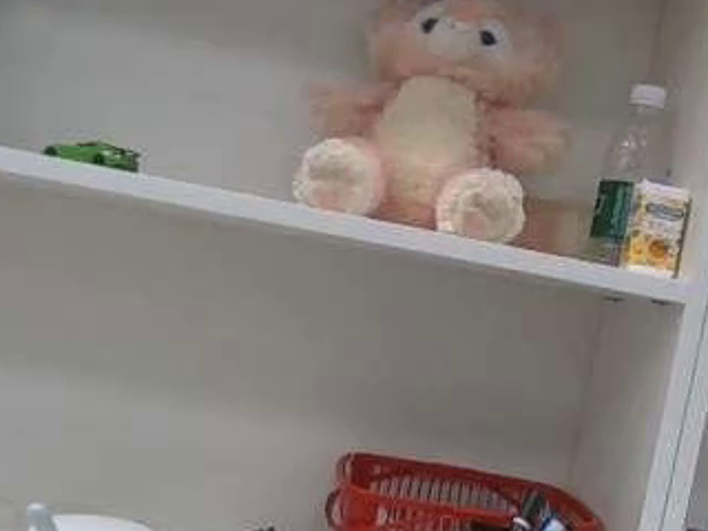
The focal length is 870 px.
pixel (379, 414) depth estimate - 92.7 centimeters.
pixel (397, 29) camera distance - 85.4 centimeters.
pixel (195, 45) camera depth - 93.2 centimeters.
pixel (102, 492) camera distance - 92.5 centimeters.
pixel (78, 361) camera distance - 92.8 centimeters.
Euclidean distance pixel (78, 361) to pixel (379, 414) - 31.9 centimeters.
